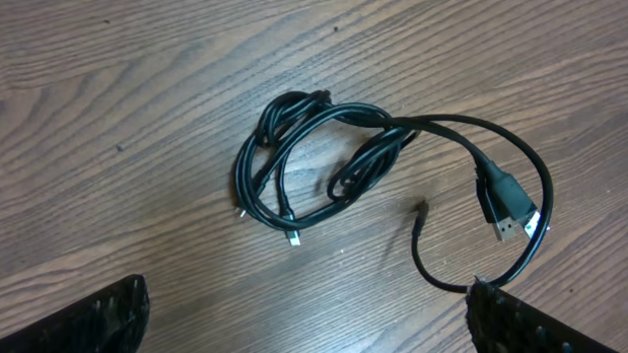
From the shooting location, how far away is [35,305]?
0.24 meters

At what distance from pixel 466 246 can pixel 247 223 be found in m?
0.20

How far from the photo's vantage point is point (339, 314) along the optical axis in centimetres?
28.1

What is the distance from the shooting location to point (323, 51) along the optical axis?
285 millimetres

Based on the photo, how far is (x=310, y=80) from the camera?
282mm

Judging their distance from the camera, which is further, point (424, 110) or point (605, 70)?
point (605, 70)

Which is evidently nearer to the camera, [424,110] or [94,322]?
[94,322]

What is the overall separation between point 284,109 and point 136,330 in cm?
16.8

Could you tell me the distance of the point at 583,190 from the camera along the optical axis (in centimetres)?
33.0

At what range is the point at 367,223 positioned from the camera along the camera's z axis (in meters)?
0.29

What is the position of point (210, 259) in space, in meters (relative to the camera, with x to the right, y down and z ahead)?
(-0.083, 0.066, 0.263)

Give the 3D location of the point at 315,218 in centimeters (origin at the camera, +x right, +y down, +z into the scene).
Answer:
(0.1, 3.2, 25.0)

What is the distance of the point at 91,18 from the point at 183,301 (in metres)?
0.23

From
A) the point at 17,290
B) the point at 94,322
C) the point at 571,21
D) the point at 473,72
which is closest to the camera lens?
the point at 94,322

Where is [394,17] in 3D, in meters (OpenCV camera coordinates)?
(0.072, -0.143, 0.298)

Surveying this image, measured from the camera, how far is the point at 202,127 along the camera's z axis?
26.5 cm

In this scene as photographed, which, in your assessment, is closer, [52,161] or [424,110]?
[52,161]

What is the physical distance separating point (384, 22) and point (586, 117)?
0.760ft

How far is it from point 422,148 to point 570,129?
0.16 meters

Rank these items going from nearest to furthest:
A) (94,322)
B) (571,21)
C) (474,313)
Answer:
(94,322) → (474,313) → (571,21)

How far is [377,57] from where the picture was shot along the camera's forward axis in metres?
0.29

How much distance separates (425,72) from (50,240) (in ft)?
1.10

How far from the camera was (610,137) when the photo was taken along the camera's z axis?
1.108ft
